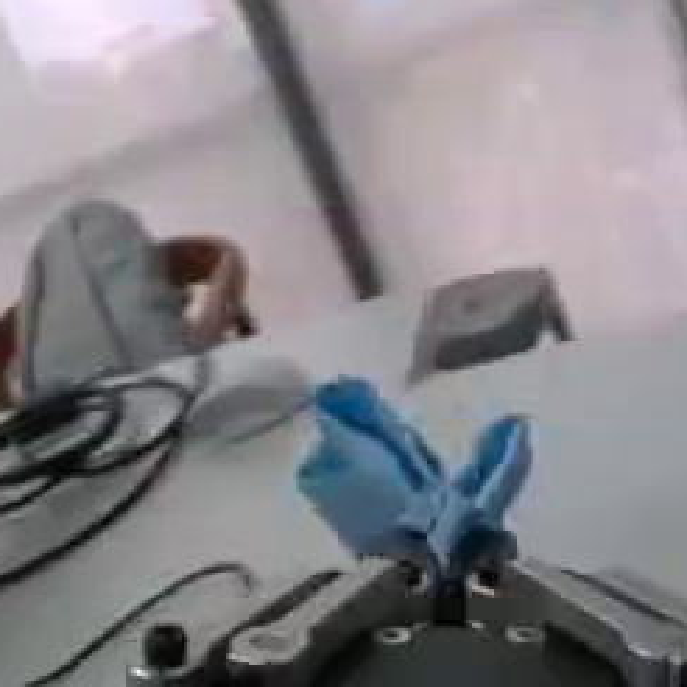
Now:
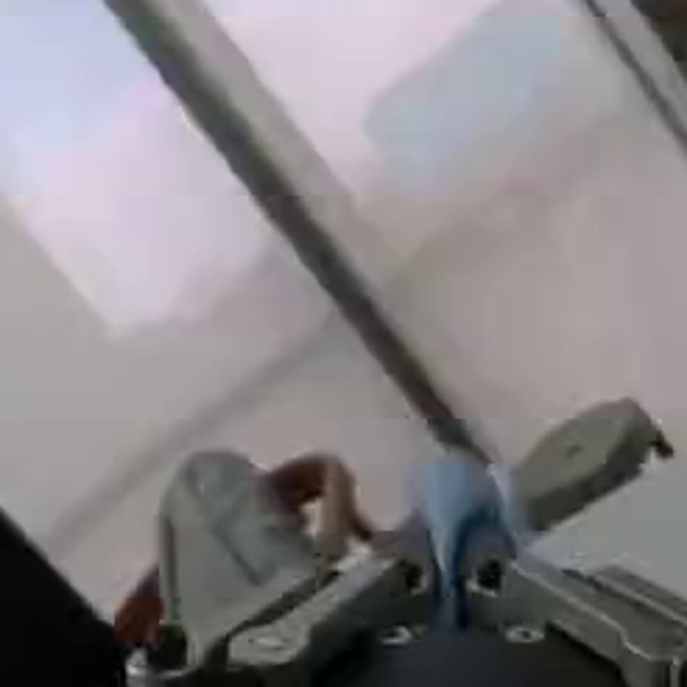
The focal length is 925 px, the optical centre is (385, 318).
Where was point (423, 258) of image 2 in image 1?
[378, 65]
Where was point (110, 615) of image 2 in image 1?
out of view
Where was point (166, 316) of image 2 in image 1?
[88, 48]
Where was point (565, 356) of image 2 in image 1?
[491, 209]
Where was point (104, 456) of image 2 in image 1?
out of view
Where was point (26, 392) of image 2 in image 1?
out of view
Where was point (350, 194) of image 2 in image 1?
out of view
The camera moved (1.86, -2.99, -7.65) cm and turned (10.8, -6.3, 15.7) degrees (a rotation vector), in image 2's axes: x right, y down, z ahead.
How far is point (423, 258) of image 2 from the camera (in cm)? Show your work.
Match in image 1: (378, 65)
Lens distortion: small
Corrected for the turn = (378, 65) rotated by (-10.8, 6.3, -15.7) degrees = (435, 240)
Parallax in y = 240 - 258 = -18 px
Pixels from centre = 240 - 318 = -78 px
Depth = (focal length * move down - pixels from centre * move ahead) / parallax = (925 * (-2.99) - (-78) * (-7.65)) / (-18) = (-2765.75 - 596.7) / (-18) = -3362.45 / (-18) = 186.8 cm
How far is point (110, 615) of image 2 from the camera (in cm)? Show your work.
Match in image 1: out of view, so can't triangulate
Estimated depth: about 221.9 cm
